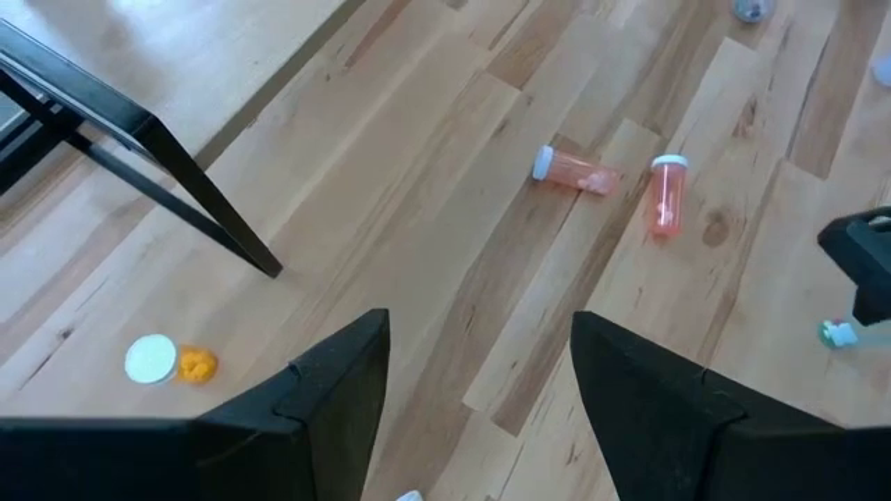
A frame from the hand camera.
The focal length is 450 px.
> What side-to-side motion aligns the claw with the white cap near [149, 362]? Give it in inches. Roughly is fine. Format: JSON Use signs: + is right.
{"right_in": -7}
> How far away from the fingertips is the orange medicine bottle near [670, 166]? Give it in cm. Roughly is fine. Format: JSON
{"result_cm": 31}
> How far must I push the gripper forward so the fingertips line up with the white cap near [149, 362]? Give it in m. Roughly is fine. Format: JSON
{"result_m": 0.11}
